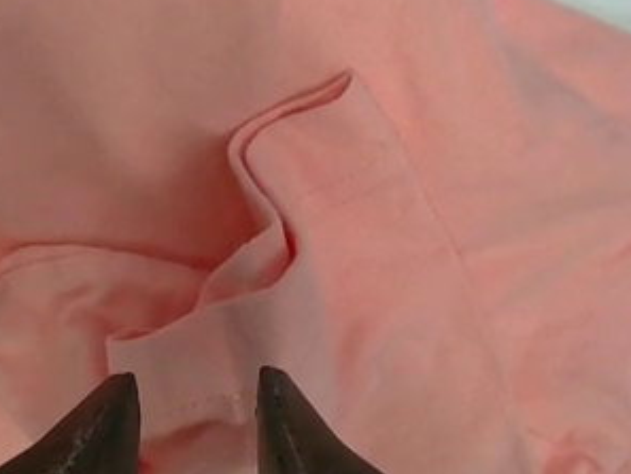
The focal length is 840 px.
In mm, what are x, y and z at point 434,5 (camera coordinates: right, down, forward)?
(25, -50, 189)

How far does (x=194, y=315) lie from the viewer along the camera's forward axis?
0.539 ft

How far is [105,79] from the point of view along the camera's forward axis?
17.2cm

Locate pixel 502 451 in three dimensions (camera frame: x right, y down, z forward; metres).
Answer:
(0.051, 0.059, 0.235)

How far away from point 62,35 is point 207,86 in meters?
0.03

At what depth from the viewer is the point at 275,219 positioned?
180 millimetres

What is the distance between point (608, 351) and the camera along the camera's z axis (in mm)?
249

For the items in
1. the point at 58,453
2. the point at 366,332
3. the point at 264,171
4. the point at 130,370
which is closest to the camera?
the point at 58,453

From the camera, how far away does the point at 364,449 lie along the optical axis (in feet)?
0.74

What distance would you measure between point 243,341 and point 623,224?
121 mm

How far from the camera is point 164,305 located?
0.19 metres

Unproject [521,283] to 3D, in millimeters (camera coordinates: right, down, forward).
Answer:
(54, 13, 231)

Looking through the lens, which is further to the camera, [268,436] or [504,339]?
[504,339]

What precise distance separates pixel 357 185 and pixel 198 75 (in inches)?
1.76

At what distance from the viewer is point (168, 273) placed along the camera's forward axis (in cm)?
19.1

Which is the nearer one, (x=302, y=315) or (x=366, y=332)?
(x=302, y=315)

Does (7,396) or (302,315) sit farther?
(7,396)

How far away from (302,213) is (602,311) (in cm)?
10.2

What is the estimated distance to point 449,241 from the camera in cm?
21.3

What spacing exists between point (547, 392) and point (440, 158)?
83 millimetres

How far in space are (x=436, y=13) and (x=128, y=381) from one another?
10.6cm

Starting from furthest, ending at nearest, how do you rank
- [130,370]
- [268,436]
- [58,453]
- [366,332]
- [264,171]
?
[366,332]
[264,171]
[130,370]
[268,436]
[58,453]

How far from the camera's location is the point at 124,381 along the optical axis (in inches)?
5.34
